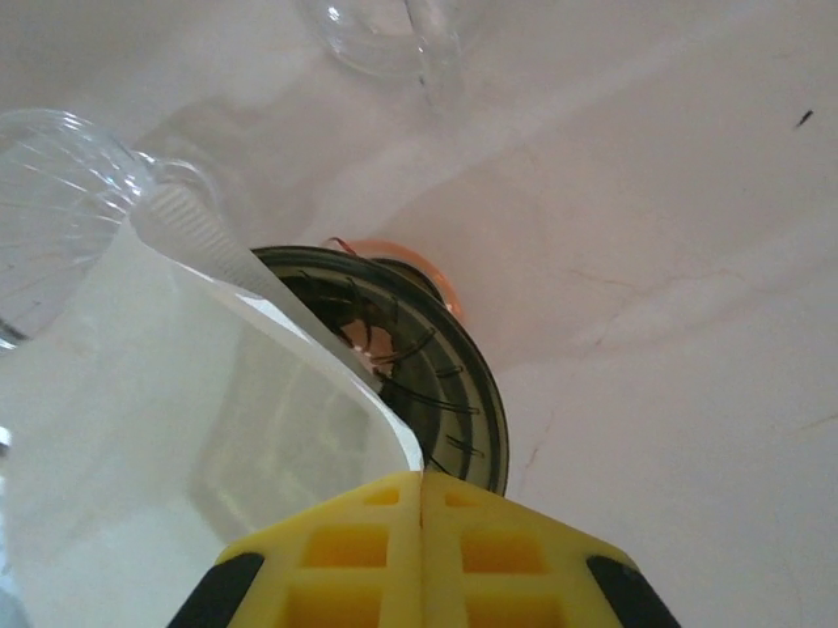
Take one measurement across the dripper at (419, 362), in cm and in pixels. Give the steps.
Actual span ≈ 7.3 cm
Endpoints: (327, 249), (507, 470)
Span in the image = √((507 − 327)² + (470 − 249)²) = 285 px
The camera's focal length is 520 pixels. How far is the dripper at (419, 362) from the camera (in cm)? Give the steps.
Depth = focal length × actual span / span in the image = 520 × 7.3 / 285 = 13.3 cm
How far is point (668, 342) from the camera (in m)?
0.285
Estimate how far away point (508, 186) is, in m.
0.276
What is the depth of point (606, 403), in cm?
29.3
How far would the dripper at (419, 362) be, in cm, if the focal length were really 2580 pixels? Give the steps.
Depth = focal length × actual span / span in the image = 2580 × 7.3 / 285 = 66.1 cm
